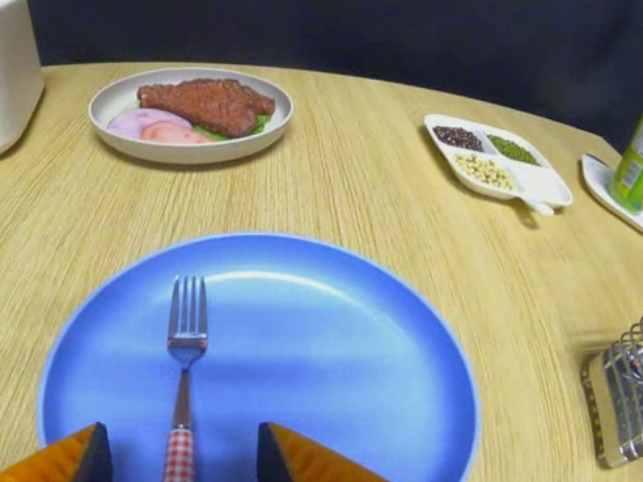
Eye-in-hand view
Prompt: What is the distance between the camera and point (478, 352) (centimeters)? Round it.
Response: That's 24 cm.

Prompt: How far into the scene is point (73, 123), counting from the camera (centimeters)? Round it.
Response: Its depth is about 38 cm.

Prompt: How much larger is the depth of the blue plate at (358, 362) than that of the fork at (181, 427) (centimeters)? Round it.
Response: Roughly 7 cm.

